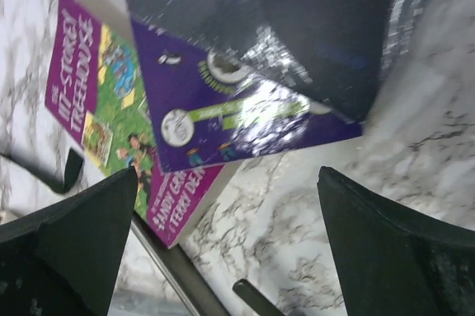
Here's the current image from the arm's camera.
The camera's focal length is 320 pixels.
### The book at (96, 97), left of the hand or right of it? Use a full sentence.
In the photo, the book at (96, 97) is found to the left of the gripper.

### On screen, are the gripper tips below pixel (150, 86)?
Yes.

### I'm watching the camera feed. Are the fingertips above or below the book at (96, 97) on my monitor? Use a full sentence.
The fingertips appear below the book at (96, 97) in the picture.

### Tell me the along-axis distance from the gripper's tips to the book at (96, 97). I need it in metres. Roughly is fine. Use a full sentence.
The approach depth from the fingertips to the book at (96, 97) is about 0.12 m.

